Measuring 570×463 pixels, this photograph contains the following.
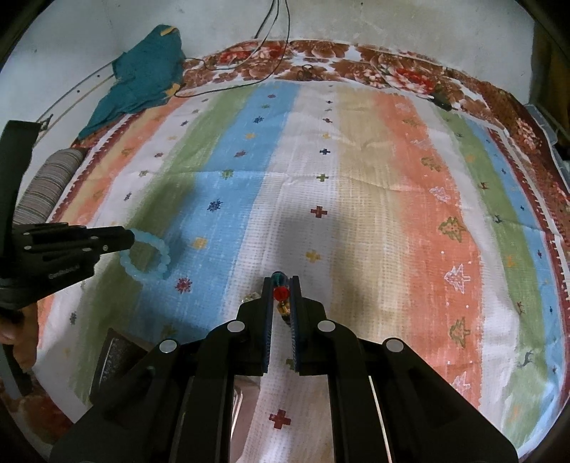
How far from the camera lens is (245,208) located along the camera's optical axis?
0.280 metres

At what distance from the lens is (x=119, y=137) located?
0.476 metres

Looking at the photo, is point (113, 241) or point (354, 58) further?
point (354, 58)

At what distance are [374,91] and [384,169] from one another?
35.1 cm

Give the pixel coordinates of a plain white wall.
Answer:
(392,25)

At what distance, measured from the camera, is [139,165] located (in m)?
0.366

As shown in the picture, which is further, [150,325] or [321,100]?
[321,100]

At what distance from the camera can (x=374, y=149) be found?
12.97 inches

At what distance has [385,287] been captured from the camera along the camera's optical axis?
0.693 feet

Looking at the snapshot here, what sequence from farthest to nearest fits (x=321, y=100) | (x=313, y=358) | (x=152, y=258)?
(x=321, y=100)
(x=152, y=258)
(x=313, y=358)

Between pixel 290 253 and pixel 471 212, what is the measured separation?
295 millimetres

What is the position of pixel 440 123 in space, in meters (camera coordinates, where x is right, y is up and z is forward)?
(0.385, 0.272, 0.388)

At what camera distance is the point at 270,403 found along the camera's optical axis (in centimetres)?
15.3

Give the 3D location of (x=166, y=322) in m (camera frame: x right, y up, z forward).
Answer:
(-0.133, -0.101, 0.207)

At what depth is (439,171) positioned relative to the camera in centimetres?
29.6

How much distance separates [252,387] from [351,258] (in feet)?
0.547

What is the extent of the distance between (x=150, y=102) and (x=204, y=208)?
2.032 feet

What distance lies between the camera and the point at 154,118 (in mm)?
493
